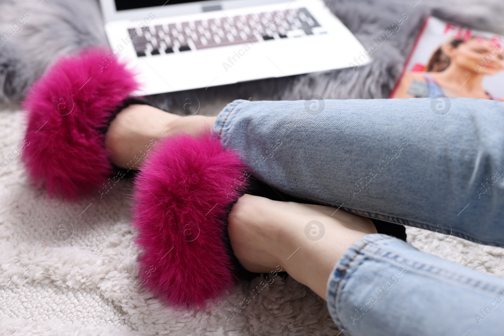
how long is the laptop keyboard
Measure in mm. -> about 265mm
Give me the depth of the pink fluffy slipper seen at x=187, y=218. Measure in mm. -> about 450mm
